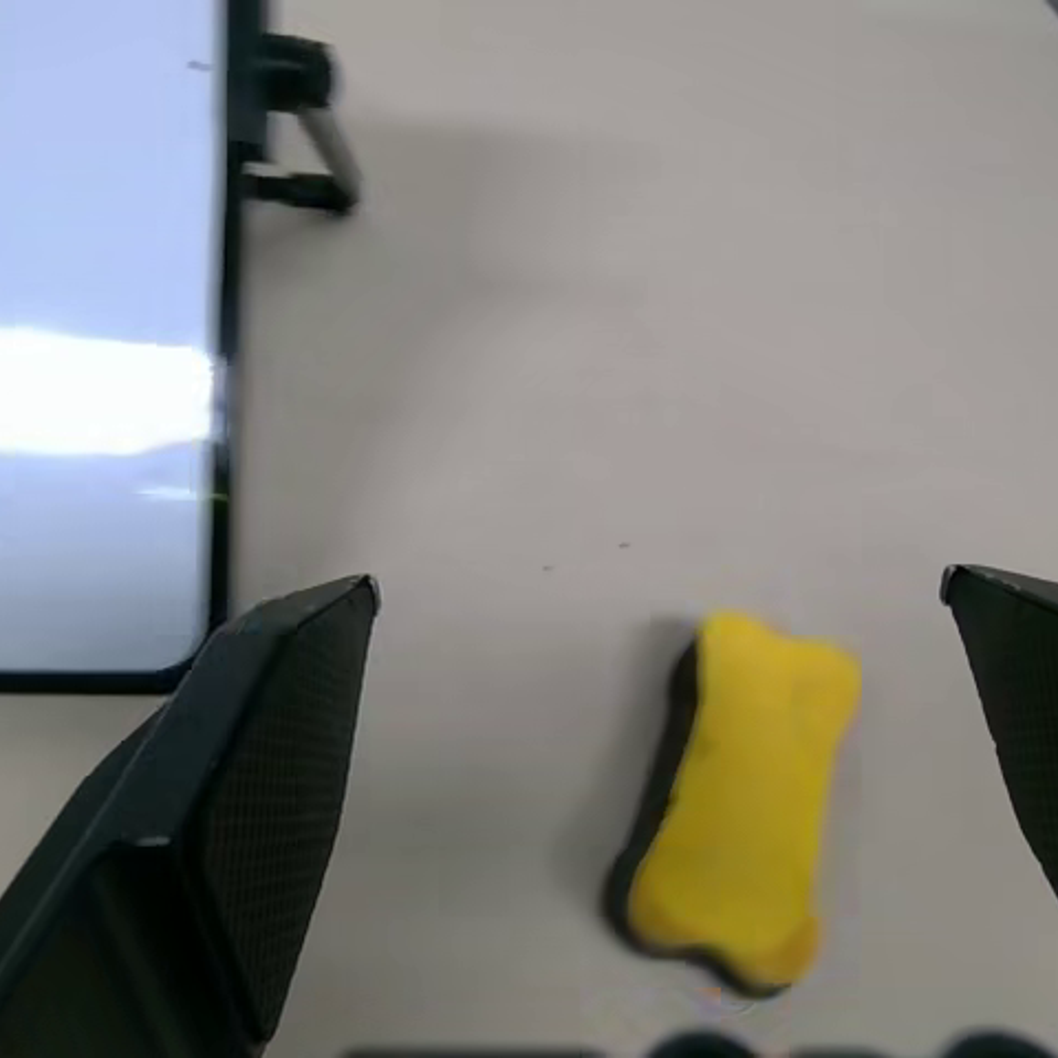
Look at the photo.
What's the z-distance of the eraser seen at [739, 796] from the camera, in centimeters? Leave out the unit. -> 17.7
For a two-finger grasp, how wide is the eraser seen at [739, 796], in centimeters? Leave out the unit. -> 4.0
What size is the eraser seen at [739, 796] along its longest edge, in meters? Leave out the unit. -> 0.073
